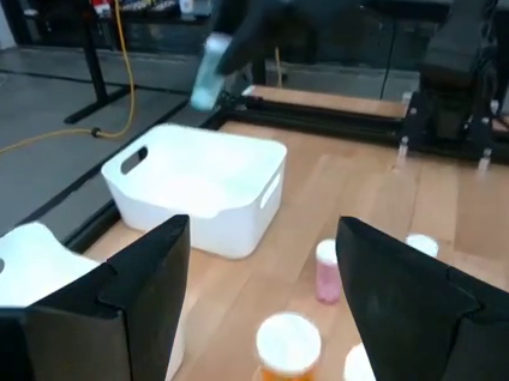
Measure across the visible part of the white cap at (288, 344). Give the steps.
Physical size ≈ 4.5 cm
Opposite edges: (257, 344), (321, 344)
Size in pixels = 321 - 257 = 64 px
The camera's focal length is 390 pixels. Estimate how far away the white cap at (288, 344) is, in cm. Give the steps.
Distance from the camera = focal length * physical size / size in pixels = 390 * 4.5 / 64 = 27.4 cm
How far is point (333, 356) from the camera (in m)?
0.333
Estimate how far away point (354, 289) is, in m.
0.091
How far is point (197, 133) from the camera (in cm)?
52.6
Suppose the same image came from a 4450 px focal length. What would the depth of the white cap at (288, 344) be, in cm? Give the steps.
Distance from the camera = focal length * physical size / size in pixels = 4450 * 4.5 / 64 = 312.9 cm
